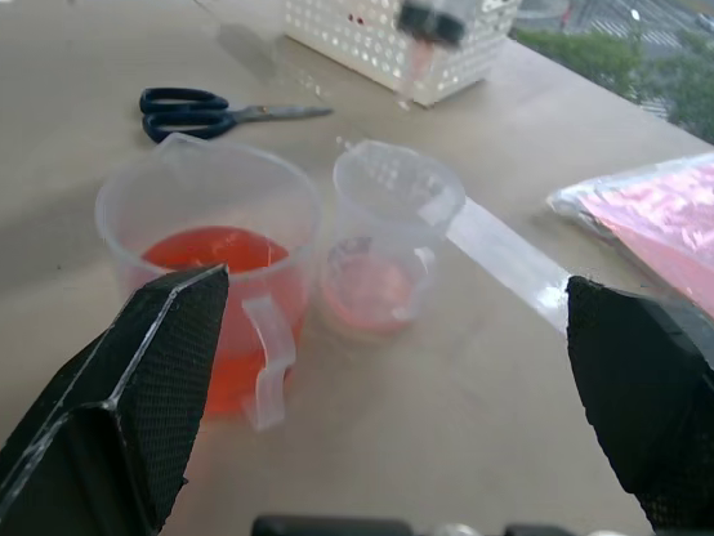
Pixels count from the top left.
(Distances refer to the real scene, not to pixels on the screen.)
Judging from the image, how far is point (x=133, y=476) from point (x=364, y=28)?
It comes to 0.536 metres.
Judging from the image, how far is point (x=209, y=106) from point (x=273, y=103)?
It comes to 0.067 metres.
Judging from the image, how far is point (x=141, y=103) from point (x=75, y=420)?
It comes to 0.408 metres.
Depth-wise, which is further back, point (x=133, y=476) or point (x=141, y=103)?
Point (x=141, y=103) lies farther out.
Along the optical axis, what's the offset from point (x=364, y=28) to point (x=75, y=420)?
-0.466 metres.
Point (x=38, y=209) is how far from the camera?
Looks like 0.321 metres.
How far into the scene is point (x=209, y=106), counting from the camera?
About 0.429 metres.
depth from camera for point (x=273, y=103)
Depth: 0.472 metres.
